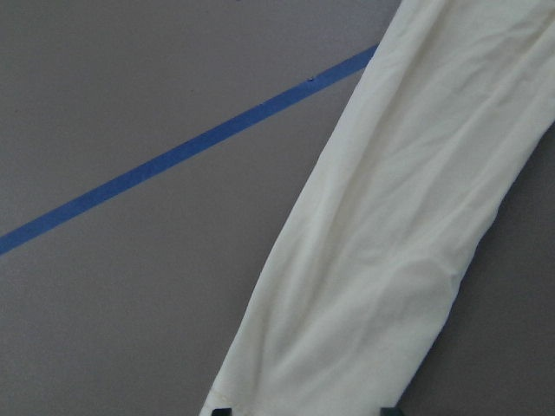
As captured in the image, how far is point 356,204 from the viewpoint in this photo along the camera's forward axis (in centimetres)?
19.7

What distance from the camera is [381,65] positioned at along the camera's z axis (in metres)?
0.219

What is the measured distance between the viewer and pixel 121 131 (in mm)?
230

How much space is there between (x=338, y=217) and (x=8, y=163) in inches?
7.48

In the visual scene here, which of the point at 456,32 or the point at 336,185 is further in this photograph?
the point at 456,32

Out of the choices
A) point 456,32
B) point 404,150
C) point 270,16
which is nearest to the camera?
point 404,150

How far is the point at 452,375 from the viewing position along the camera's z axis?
172 mm

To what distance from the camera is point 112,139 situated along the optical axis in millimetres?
229

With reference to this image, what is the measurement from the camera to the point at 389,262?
0.187 metres

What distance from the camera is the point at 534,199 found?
192mm

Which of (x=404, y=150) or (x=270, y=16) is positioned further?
(x=270, y=16)

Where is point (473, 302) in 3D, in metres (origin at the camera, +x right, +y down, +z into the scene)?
(0.087, 0.041, 0.180)

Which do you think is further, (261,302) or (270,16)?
(270,16)

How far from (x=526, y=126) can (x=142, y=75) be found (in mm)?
212

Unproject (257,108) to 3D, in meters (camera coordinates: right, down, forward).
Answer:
(-0.011, -0.057, 0.225)

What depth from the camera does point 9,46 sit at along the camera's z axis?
26.1cm

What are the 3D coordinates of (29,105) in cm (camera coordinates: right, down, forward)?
(-15.1, -6.4, 24.3)

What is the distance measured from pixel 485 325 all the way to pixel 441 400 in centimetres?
3.8

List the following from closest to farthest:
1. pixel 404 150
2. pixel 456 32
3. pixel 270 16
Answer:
pixel 404 150 → pixel 456 32 → pixel 270 16

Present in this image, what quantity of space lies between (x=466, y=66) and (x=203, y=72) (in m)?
0.147

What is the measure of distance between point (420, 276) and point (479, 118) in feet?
0.295

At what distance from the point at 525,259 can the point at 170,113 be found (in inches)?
7.74

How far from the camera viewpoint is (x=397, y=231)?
0.191 m
